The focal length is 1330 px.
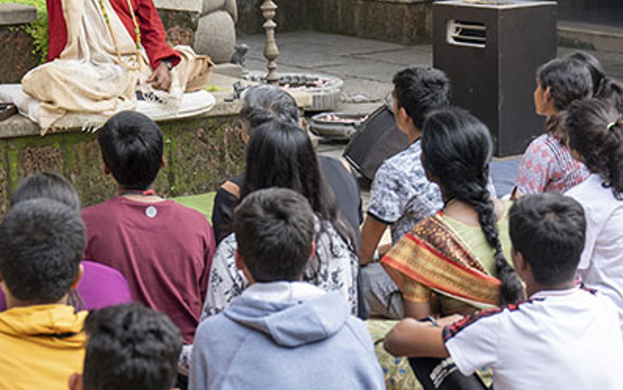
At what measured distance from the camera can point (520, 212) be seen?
3140 mm

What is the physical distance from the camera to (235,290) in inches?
144

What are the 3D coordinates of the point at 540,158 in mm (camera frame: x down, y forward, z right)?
(-134, 4933, 853)

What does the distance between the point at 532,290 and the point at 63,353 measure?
115 cm

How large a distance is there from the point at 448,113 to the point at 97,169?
3.49 meters

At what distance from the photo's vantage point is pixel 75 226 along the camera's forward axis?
9.31ft

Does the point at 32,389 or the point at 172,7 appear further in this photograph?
the point at 172,7

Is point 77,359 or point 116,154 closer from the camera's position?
point 77,359

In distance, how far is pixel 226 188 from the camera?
4.27m

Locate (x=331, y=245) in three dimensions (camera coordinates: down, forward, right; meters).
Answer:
(0.14, 3.71, 0.05)

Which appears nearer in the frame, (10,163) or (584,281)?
(584,281)

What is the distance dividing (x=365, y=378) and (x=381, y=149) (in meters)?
3.42

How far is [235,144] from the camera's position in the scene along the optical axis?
7472 millimetres

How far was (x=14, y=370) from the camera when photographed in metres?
2.71

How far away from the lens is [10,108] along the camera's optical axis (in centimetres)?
690

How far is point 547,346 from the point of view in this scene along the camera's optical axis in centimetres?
315

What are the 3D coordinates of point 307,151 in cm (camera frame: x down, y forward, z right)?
(-12, 379, -1)

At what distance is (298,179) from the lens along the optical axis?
3.78 metres

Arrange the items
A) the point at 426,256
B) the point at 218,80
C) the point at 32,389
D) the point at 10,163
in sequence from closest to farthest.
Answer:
the point at 32,389 < the point at 426,256 < the point at 10,163 < the point at 218,80

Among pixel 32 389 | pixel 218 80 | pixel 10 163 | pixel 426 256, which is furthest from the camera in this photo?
pixel 218 80

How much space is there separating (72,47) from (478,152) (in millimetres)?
3511

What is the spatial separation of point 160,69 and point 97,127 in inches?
20.5

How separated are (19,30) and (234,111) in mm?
1272
